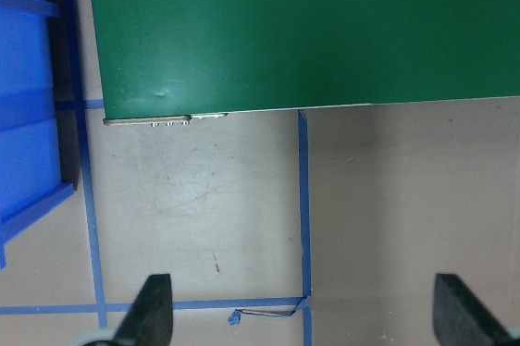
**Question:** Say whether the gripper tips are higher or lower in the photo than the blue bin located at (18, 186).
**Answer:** lower

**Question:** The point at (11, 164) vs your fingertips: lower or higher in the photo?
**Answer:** higher

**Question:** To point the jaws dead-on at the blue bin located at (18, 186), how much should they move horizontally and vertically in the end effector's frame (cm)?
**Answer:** 24.5 centimetres to the left / 2.1 centimetres down

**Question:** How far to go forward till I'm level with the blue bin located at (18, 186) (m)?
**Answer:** around 0.225 metres

